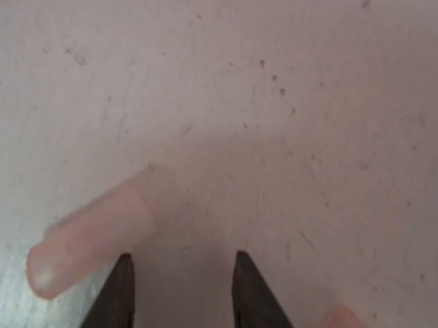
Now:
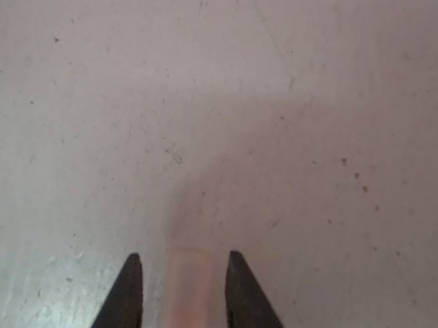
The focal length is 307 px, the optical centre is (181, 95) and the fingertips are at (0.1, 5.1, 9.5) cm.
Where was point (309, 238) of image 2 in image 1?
[224, 144]
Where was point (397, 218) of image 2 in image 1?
[313, 121]
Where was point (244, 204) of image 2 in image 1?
[156, 109]
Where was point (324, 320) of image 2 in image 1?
[237, 228]
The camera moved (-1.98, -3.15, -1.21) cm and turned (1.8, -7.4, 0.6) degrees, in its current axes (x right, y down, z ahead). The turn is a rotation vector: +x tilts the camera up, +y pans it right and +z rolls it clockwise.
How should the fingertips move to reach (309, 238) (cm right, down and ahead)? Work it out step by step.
Same point in image 1: (224, 144)
Lens distortion: small
Corrected for the turn = (224, 144) rotated by (-1.8, 7.4, -0.6) degrees = (266, 155)
Shift in y = 155 − 238 = -83 px
Pixels from centre = 155 − 95 = 60 px
Depth = (focal length × move down − pixels from centre × move ahead) / shift = (307 × (-3.15) − 60 × (-1.21)) / (-83) = (-967.05 − (-72.6)) / (-83) = -894.45 / (-83) = 10.8 cm
Right of the camera ≈ 4.5 cm
Down from the camera ≈ 4.7 cm
Offset = (right, down, depth) − fingertips = (4.5, 4.7, 10.8) − (0.1, 5.1, 9.5) = (4.4, -0.4, 1.3) cm
Between the fingers? maybe
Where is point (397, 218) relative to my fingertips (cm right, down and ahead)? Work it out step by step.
Same point in image 1: (313, 121)
Lens distortion: small
Corrected for the turn = (313, 121) rotated by (-1.8, 7.4, -0.6) degrees = (364, 131)
Shift in y = 131 − 218 = -87 px
Pixels from centre = 131 − 95 = 36 px
Depth = (focal length × move down − pixels from centre × move ahead) / shift = (307 × (-3.15) − 36 × (-1.21)) / (-87) = (-967.05 − (-43.56)) / (-87) = -923.49 / (-87) = 10.6 cm
Right of the camera ≈ 7.5 cm
Down from the camera ≈ 4.0 cm
Offset = (right, down, depth) − fingertips = (7.5, 4.0, 10.6) − (0.1, 5.1, 9.5) = (7.4, -1.1, 1.1) cm
Between the fingers? no
